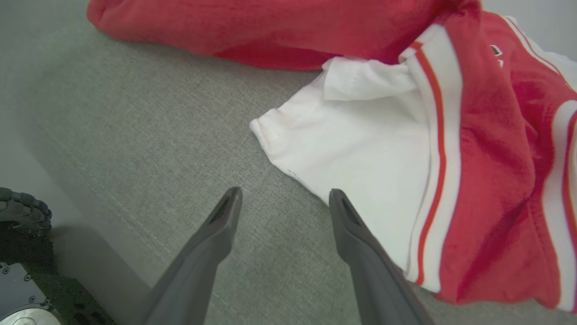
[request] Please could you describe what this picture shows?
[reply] A gripper with two dark fingers is held over a grey surface where red and white cloth items lie loosely, with some dark equipment at the lower left.
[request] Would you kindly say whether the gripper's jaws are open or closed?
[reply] The gripper's jaws are open.
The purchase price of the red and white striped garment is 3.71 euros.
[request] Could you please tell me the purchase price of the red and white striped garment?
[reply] 3.71 euros
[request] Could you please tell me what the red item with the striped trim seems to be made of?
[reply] It seems to be made of soft fabric.
[request] What is the direct line distance between the spot at column 360, row 149 and the point at column 295, row 74? Answer in a sentence.
[reply] My estimate is 74mm.
[request] I'd like the distance from the camera to the spot at column 360, row 149. Answer in a sentence.
[reply] I'd say 138mm.
